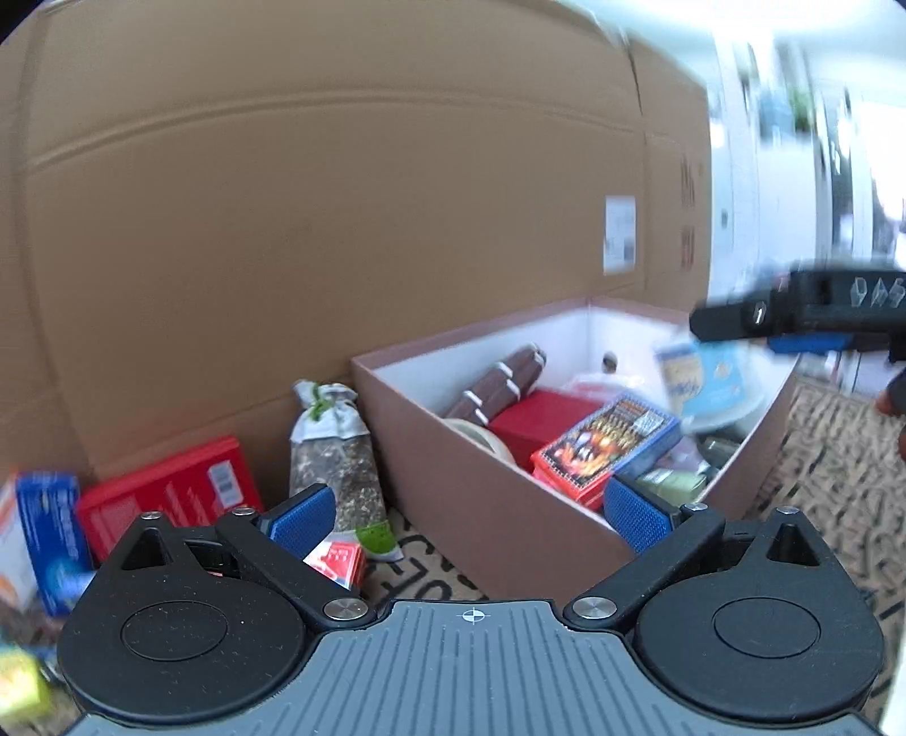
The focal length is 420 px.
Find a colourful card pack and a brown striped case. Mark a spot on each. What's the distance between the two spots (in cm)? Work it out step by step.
Colourful card pack: at (611, 441), depth ≈ 26.4 cm
Brown striped case: at (499, 380), depth ≈ 35.7 cm
Gap across the image ≈ 7.8 cm
Depth gap = 35.7 − 26.4 = 9.3 cm
Straight-line distance = √(gap across the image² + depth gap²) = √(7.8² + 9.3²) = 12.1 cm
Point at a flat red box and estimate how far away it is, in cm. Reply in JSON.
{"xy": [171, 491], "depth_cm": 21.8}
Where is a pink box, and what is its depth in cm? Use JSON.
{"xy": [453, 482], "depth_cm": 23.2}
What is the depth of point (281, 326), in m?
0.28
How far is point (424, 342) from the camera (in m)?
0.35
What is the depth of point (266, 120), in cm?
22.2
